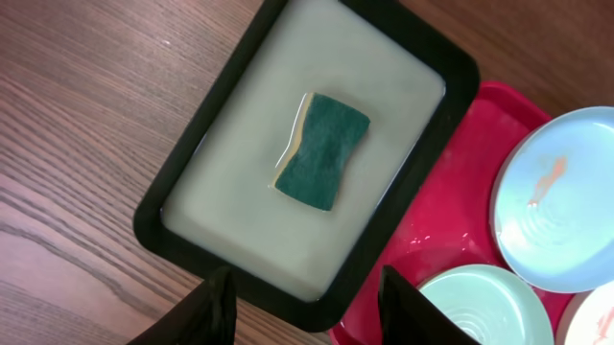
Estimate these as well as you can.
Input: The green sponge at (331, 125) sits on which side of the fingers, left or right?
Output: right
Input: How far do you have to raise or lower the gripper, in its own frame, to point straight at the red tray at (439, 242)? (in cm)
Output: 12.6 down
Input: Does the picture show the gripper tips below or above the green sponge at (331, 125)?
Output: below
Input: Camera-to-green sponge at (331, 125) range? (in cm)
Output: 25.6
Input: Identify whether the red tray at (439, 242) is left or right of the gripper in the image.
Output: right
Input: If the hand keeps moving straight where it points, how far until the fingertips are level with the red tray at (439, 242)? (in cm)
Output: 17.6
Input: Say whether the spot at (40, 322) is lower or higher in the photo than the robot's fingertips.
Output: lower
